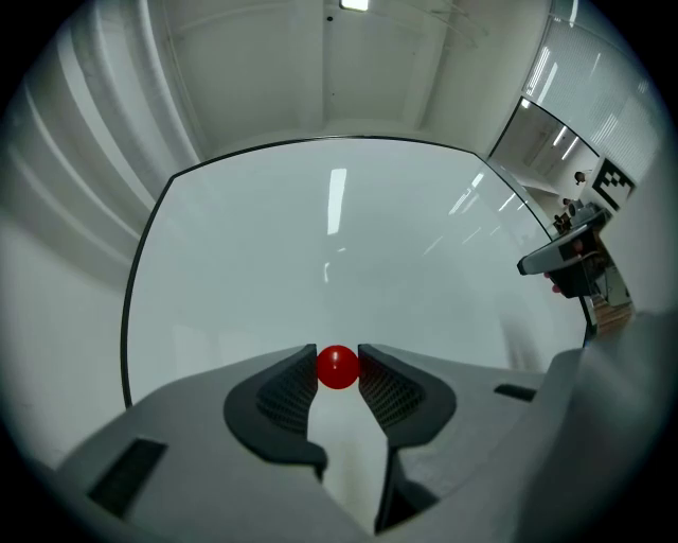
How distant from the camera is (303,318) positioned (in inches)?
6.91

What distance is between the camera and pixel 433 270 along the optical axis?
215 mm

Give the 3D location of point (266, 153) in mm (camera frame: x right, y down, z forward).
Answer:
(-182, -296, 339)

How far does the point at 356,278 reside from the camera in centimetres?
20.2

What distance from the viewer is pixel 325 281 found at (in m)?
0.197

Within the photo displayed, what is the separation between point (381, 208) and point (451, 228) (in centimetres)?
14.0

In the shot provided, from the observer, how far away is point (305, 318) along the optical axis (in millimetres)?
176

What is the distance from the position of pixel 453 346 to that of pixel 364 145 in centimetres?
49.9

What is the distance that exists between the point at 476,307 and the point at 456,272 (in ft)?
0.203

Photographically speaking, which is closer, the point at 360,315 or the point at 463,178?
the point at 360,315

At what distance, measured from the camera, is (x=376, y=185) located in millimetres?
294

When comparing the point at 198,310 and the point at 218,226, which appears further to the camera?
the point at 218,226

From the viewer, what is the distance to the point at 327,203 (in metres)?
0.260

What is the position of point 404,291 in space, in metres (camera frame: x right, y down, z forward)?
(0.086, 0.029, 0.198)

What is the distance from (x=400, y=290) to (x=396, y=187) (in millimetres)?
223

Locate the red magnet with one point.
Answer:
[339,367]

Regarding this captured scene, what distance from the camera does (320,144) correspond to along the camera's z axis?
367mm
